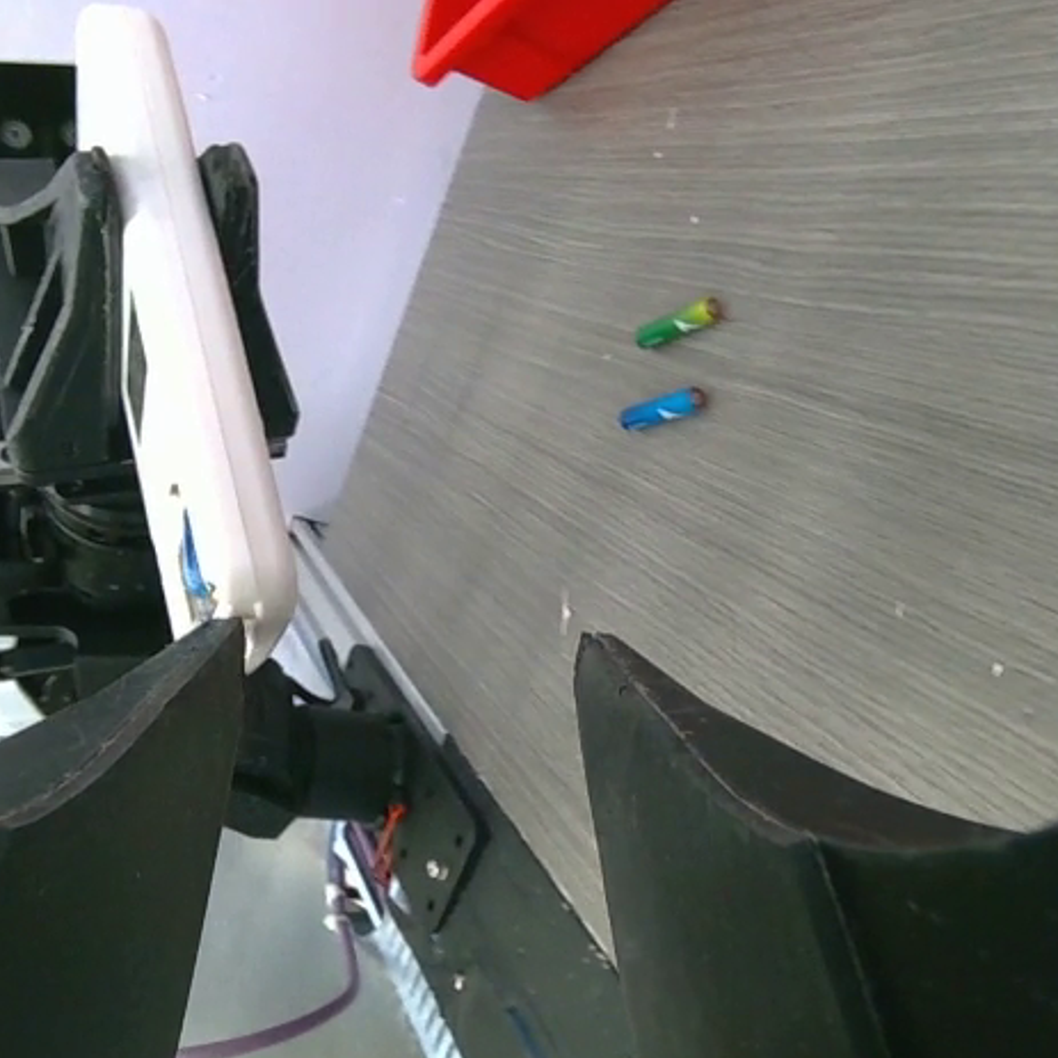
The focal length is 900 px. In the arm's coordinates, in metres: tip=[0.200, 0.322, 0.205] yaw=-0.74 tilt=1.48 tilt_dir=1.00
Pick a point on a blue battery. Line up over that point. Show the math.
Blue battery: pixel (682, 403)
Spot straight below the gripper: (1042, 785)
Gap right in the picture ≈ -0.081 m
Gap up in the picture ≈ 0.170 m
Picture right, in the arm's axes = (cos(yaw), sin(yaw)) = (cos(-0.74), sin(-0.74)) = (0.738, -0.674)
Picture up, in the arm's axes = (-sin(yaw), cos(yaw)) = (0.674, 0.738)
Move = gap right × picture right + gap up × picture up = -0.081 × (0.738, -0.674) + 0.170 × (0.674, 0.738) = (0.055, 0.180) m
Goal = tip + move = (0.200, 0.322) + (0.055, 0.180) = (0.255, 0.502) m
Length of the move = √(0.055² + 0.180²) = 0.188 m
Lined up to begin with (within 0.02 m)? 0.188 ≥ 0.02, so no
